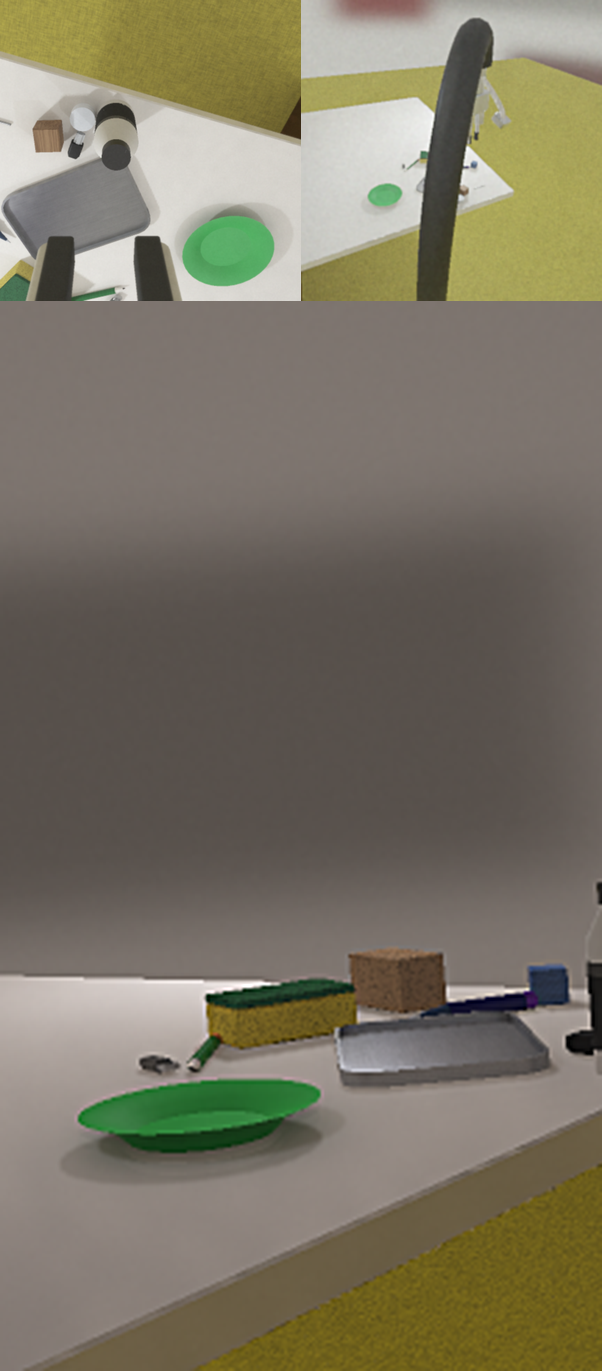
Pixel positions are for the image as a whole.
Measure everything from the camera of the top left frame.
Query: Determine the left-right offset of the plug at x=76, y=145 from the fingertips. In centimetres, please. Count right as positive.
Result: -3.7
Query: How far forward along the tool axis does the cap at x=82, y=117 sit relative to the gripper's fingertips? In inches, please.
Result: 12.3
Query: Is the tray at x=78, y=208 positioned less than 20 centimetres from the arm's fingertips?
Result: No
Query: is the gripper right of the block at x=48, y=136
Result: Yes
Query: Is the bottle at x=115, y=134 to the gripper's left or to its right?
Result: right
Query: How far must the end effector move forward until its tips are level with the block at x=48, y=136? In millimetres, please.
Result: 299
